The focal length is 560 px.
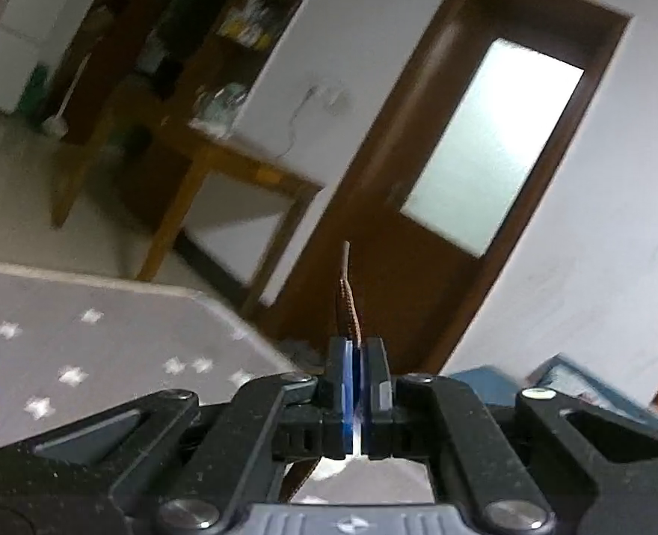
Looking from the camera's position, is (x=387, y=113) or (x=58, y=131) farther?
(x=58, y=131)

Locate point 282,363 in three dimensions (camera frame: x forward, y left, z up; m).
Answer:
(0.752, 0.064, -0.131)

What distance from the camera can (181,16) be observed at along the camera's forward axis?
158.51 inches

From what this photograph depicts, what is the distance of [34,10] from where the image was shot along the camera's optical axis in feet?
10.806

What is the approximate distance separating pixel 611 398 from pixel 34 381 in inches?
70.22

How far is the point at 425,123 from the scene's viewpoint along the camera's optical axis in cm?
256.7

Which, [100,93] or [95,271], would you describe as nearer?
[95,271]

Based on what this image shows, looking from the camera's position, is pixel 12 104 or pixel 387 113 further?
pixel 12 104

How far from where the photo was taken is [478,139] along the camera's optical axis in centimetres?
249.2

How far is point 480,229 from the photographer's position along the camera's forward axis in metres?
2.448

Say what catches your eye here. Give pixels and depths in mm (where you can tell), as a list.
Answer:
- frosted door pane (490, 144): 2459 mm
- lace (347, 298)

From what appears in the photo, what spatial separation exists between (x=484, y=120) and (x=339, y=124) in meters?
0.692

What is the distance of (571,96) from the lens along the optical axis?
2071 mm

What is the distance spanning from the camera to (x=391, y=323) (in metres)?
2.563

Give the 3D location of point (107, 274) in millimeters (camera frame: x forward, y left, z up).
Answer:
(2363, 995, -44)

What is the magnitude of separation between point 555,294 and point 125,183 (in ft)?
9.173

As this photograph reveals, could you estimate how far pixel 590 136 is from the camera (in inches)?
77.25

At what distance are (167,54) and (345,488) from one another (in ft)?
14.694
